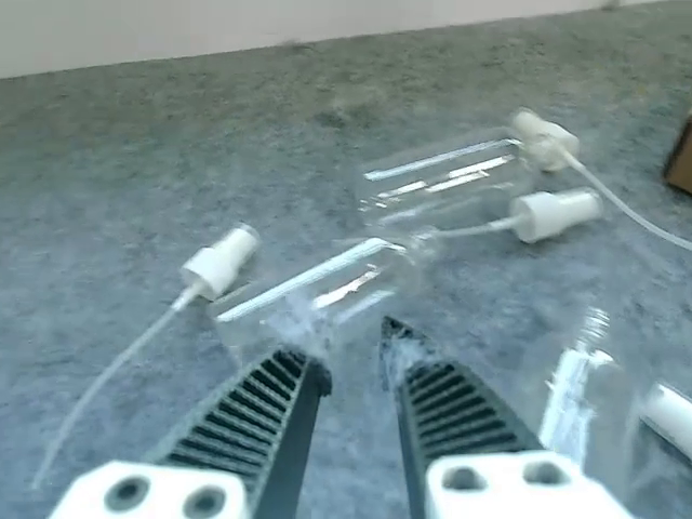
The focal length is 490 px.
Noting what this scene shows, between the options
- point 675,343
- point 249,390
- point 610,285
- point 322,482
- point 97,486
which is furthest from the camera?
point 610,285

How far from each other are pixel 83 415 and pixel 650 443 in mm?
238

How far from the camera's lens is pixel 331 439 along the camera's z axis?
0.202 metres

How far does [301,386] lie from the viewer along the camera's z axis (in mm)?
111

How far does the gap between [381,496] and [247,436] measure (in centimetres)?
11.2

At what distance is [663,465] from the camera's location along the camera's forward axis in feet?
0.599

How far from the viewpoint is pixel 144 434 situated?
0.212 m

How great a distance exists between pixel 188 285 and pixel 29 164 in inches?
7.49

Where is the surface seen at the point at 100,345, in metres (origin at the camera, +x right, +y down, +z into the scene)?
(-0.123, 0.043, 0.245)

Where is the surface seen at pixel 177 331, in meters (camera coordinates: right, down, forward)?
(-0.084, 0.036, 0.245)

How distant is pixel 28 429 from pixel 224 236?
0.434 feet

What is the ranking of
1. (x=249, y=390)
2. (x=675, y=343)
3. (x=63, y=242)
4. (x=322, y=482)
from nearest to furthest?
(x=249, y=390) < (x=322, y=482) < (x=675, y=343) < (x=63, y=242)

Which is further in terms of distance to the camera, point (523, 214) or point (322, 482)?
point (523, 214)

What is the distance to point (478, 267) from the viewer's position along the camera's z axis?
0.822 feet

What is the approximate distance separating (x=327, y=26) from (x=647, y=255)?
0.309 meters

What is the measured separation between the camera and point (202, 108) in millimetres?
374

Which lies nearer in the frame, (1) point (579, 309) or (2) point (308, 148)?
(1) point (579, 309)

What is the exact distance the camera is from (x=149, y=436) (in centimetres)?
21.1

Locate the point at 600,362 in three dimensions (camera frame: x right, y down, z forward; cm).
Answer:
(11.0, 4.5, 21.2)

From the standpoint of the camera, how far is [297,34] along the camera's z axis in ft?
1.375

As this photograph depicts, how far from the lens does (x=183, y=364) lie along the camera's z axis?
0.233 meters

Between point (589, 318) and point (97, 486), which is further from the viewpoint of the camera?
point (589, 318)

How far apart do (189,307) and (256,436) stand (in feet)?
0.567
